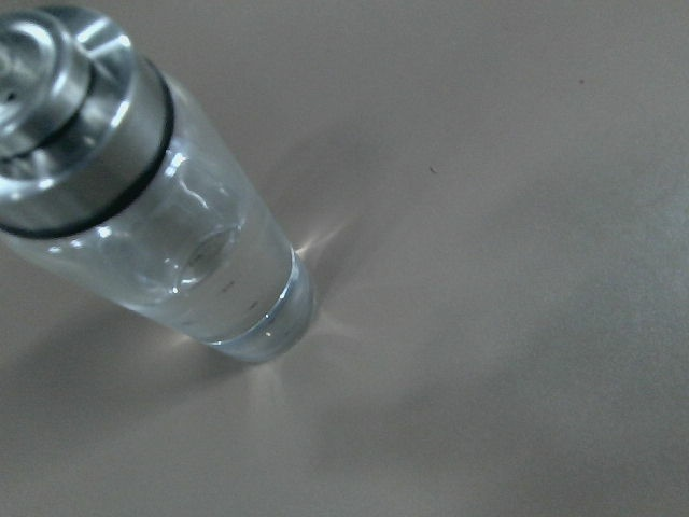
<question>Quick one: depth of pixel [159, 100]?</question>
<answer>Approximately 114 mm</answer>
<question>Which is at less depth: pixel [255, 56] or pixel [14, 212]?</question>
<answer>Pixel [14, 212]</answer>
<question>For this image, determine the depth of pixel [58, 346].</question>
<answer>Approximately 264 mm</answer>
